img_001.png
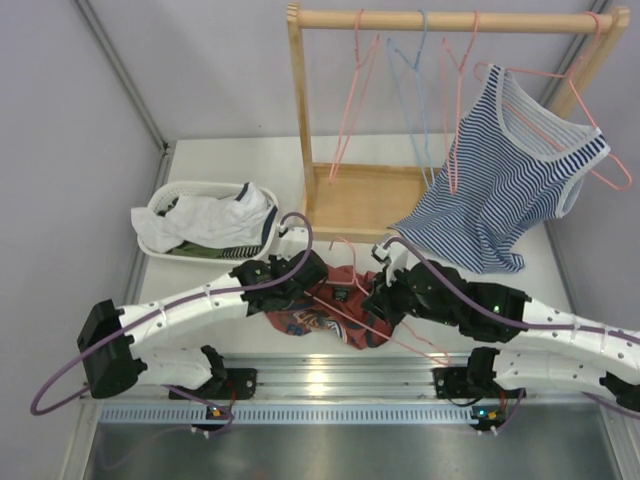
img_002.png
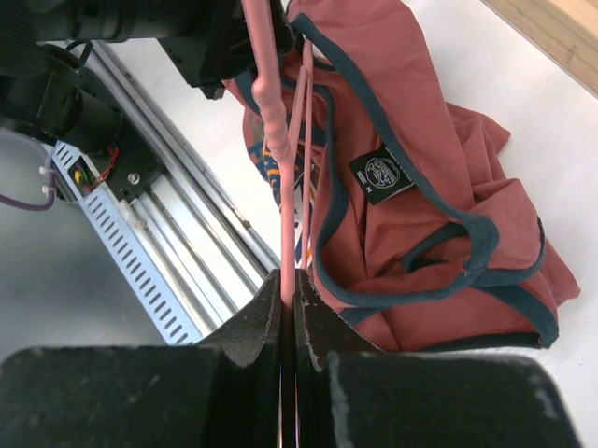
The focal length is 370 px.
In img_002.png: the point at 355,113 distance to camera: 0.292 m
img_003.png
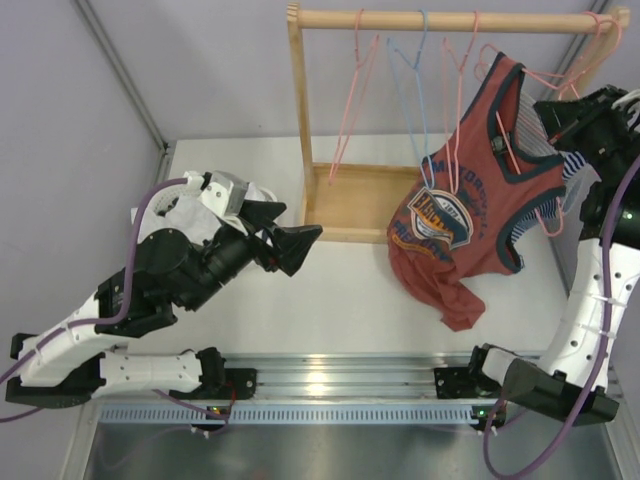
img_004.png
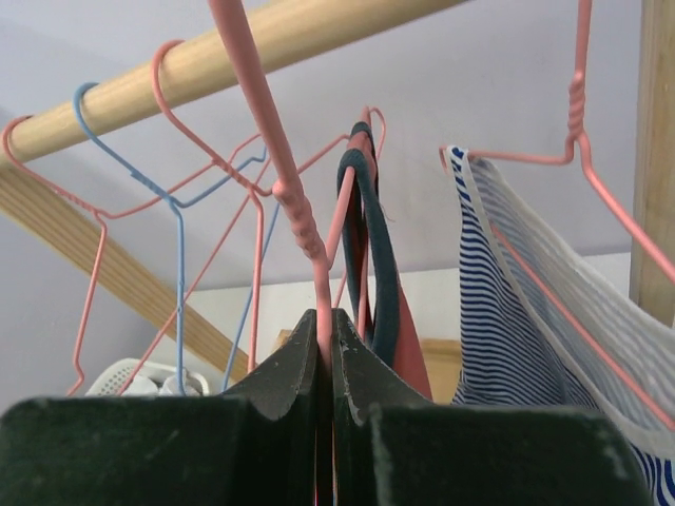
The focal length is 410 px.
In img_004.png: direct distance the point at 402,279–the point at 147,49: 0.566 m
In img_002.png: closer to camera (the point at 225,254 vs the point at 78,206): the point at 225,254
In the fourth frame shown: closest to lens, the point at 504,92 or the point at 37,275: the point at 504,92
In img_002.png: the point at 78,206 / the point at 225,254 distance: 0.218 m
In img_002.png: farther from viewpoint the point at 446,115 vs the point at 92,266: the point at 92,266
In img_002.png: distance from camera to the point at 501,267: 0.228 m
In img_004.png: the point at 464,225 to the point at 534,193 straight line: 0.306 m
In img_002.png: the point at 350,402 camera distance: 0.031 m
